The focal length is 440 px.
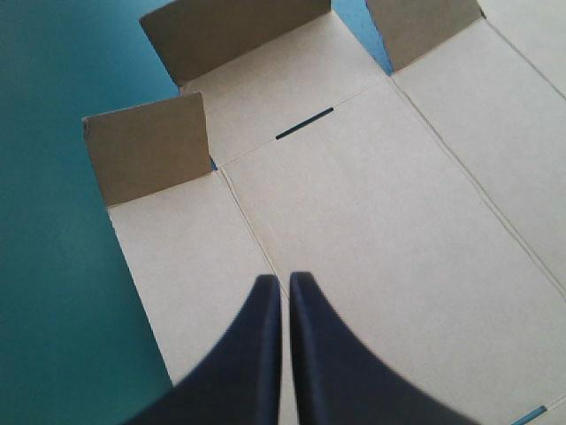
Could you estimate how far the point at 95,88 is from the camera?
0.464m

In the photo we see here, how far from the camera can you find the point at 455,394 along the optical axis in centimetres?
30.8

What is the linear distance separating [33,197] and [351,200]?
302 millimetres

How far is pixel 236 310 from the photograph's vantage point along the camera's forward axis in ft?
1.155

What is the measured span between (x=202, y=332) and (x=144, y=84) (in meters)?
0.259

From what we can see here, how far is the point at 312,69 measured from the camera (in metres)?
0.431

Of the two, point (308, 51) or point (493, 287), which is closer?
point (493, 287)

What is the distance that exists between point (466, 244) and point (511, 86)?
0.154 metres

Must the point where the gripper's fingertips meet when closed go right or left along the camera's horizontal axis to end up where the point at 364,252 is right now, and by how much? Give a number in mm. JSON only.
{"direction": "right", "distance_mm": 67}

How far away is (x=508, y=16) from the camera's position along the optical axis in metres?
0.417

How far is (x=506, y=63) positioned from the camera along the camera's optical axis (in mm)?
400

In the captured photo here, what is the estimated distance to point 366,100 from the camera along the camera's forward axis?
40.8cm

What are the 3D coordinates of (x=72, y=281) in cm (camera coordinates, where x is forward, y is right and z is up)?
(38.5, -18.1, -7.9)

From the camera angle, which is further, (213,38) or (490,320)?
(213,38)

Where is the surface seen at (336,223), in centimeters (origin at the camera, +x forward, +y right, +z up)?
(36.6, 4.8, -2.7)

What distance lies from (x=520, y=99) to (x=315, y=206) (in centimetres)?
20.2

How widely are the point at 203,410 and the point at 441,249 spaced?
12.45 inches

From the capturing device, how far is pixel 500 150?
369 mm

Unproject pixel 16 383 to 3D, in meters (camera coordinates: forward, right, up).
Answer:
(0.359, -0.214, -0.157)

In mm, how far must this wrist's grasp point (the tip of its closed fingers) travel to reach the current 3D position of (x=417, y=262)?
250

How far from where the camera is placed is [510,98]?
386mm

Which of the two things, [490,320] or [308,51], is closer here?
[490,320]

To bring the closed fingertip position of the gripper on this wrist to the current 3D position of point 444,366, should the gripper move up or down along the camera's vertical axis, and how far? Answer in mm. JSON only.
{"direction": "down", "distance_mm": 94}

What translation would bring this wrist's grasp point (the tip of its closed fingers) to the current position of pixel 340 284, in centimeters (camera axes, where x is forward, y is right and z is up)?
(22.7, 4.6, -4.3)

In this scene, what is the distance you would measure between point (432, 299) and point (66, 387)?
11.61 inches
